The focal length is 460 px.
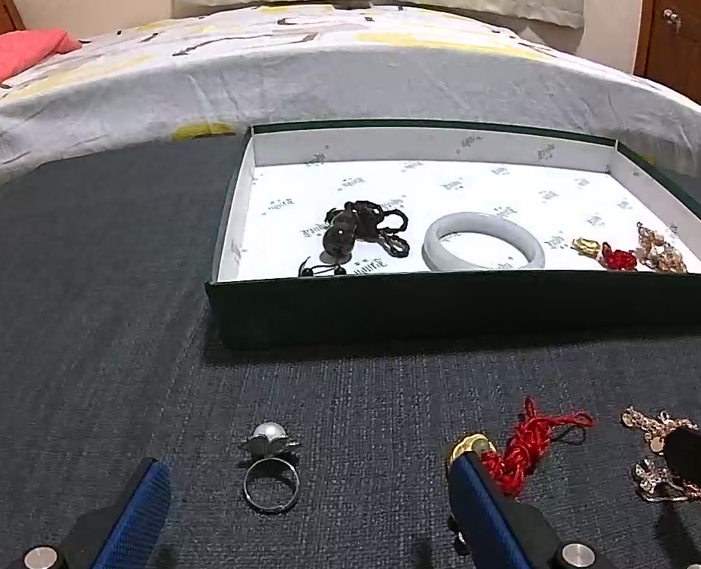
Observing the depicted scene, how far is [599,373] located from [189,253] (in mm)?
230

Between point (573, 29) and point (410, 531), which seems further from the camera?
point (573, 29)

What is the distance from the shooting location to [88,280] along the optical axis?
0.241 metres

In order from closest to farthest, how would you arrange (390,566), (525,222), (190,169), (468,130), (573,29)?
(390,566) → (525,222) → (468,130) → (190,169) → (573,29)

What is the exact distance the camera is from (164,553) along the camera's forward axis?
119 mm

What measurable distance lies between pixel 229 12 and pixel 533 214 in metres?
1.692

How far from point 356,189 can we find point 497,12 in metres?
1.752

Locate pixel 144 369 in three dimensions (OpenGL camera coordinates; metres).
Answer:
(-0.089, -0.036, -0.184)

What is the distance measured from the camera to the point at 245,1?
1576 millimetres

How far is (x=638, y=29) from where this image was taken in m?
1.626

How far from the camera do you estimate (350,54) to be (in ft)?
1.636

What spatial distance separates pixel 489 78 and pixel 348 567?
53.8 cm

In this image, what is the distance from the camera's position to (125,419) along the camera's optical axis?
0.530 feet

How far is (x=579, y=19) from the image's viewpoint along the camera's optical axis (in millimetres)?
1597

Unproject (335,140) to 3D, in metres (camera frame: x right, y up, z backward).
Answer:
(-0.011, 0.114, -0.352)

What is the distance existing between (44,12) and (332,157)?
2127 millimetres

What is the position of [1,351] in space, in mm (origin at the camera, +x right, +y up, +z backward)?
(-184, -30, -191)

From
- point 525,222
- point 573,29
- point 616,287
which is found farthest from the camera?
point 573,29

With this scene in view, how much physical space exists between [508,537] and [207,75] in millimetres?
562

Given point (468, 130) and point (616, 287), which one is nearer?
point (616, 287)

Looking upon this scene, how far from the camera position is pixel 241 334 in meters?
0.189

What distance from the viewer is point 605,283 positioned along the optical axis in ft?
0.617

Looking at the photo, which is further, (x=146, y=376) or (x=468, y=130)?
(x=468, y=130)
